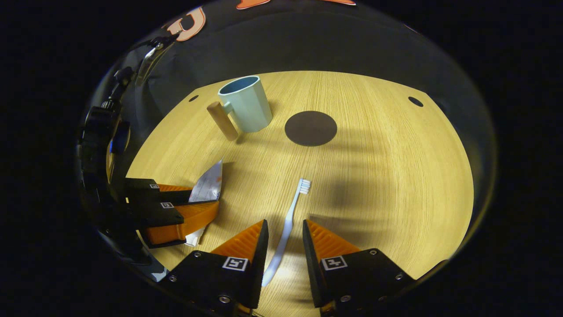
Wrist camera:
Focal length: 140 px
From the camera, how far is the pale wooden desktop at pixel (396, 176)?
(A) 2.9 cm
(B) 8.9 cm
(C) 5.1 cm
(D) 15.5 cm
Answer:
(D) 15.5 cm
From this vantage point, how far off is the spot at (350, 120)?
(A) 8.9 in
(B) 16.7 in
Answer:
(A) 8.9 in
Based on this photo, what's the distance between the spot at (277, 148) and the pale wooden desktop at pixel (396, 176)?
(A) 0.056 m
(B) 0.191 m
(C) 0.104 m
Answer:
(B) 0.191 m
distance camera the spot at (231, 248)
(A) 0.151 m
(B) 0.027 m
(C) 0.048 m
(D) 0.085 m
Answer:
(D) 0.085 m
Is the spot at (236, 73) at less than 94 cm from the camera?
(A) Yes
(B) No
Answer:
(A) Yes
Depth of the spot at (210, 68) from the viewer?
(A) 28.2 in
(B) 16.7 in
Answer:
(B) 16.7 in
